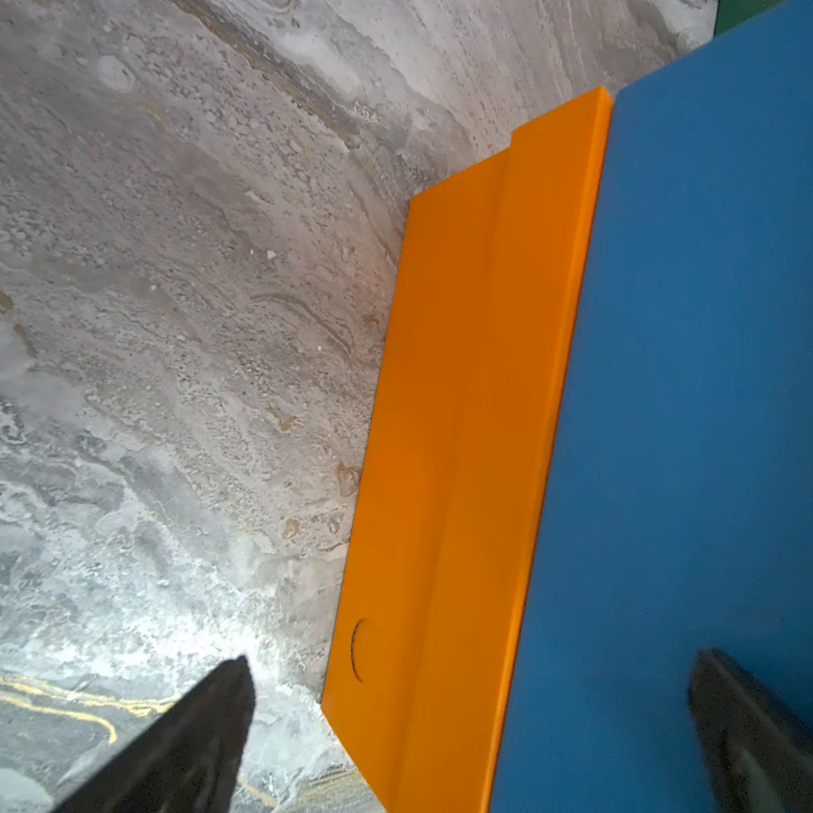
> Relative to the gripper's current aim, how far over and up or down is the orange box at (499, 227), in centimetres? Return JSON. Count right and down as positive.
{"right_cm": 1.0, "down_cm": -7.0}
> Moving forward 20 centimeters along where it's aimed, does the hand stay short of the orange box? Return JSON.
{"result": false}
